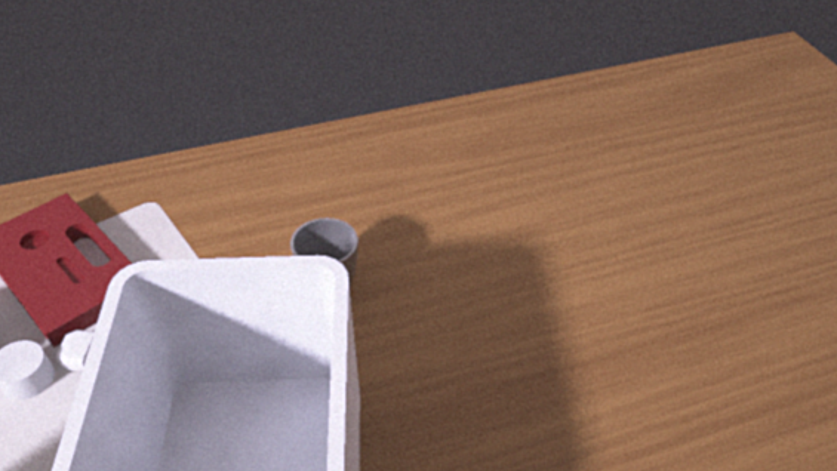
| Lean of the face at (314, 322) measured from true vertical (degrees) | 0° |
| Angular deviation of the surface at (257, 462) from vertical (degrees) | 90° |
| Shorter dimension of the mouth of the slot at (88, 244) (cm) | 1.6cm |
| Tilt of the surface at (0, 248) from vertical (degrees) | 90° |
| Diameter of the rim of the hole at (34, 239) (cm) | 2.1cm |
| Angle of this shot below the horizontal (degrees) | 45° |
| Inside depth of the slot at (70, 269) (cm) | 0.3cm |
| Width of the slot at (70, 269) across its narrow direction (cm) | 0.8cm |
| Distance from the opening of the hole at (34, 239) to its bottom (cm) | 0.6cm |
